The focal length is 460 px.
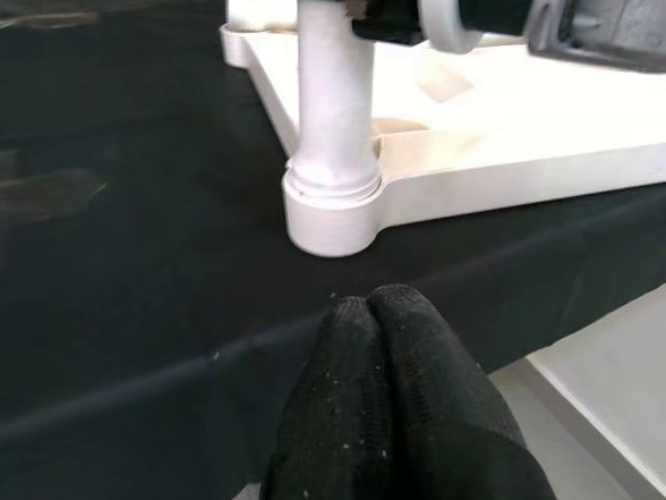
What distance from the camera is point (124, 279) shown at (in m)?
0.24

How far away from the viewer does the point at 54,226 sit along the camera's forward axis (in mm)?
265

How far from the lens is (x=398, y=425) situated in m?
0.06

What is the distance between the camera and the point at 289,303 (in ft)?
0.77

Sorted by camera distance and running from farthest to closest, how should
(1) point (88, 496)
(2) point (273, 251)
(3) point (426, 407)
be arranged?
(2) point (273, 251) > (1) point (88, 496) > (3) point (426, 407)

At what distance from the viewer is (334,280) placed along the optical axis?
9.56 inches

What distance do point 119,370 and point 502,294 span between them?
0.21 metres

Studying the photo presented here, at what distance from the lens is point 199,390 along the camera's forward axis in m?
0.21

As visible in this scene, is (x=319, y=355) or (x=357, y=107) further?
(x=357, y=107)

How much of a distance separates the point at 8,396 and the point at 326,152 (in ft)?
0.56

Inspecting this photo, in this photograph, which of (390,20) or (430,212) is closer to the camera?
(390,20)

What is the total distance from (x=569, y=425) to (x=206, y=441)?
0.90 meters

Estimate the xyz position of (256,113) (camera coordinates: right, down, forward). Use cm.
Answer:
(-6.1, -10.9, 37.4)

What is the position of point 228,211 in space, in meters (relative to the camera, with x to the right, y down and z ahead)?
(-0.064, -0.023, 0.283)

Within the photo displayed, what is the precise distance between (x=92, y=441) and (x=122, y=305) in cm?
6.3

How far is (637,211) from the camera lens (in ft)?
1.00

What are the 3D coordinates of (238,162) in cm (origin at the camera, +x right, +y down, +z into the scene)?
(-6.5, -6.0, 32.2)

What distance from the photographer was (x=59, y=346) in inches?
8.20

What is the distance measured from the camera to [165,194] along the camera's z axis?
29.2 cm

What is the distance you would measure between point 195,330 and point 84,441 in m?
0.06

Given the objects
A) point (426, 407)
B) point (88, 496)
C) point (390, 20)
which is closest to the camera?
point (426, 407)

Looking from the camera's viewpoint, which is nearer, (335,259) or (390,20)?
(390,20)

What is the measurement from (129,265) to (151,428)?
8.7cm
